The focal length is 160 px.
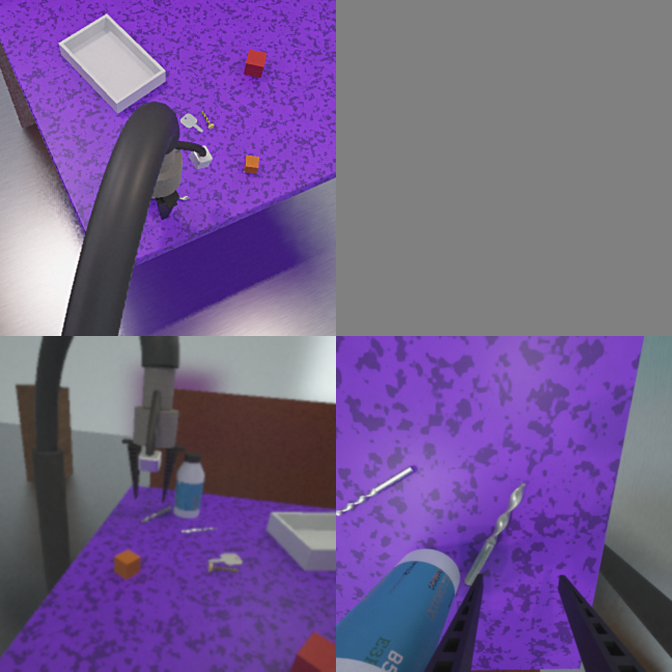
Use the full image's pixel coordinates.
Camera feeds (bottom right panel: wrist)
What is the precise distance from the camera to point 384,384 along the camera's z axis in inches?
3.60

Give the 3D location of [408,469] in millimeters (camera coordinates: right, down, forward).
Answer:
(-61, -22, 101)

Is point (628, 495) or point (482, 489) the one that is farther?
point (628, 495)

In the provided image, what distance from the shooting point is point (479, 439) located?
0.329 ft

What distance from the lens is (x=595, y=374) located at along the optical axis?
0.297 ft

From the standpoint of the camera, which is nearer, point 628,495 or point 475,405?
point 475,405

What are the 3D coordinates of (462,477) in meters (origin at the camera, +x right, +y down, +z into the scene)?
(-0.028, -0.018, 0.107)

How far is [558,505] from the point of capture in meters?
0.113

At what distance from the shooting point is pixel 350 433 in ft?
0.324

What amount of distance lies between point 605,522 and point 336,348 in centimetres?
19.7

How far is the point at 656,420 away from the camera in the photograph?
0.704 metres

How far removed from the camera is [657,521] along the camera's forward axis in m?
0.844

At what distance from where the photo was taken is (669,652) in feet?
1.046

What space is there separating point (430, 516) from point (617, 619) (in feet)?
4.730

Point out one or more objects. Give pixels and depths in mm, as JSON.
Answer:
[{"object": "bottle", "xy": [399, 617], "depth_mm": 74}]

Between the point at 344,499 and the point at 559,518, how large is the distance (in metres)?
0.155

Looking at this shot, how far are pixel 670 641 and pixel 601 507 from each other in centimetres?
43.4
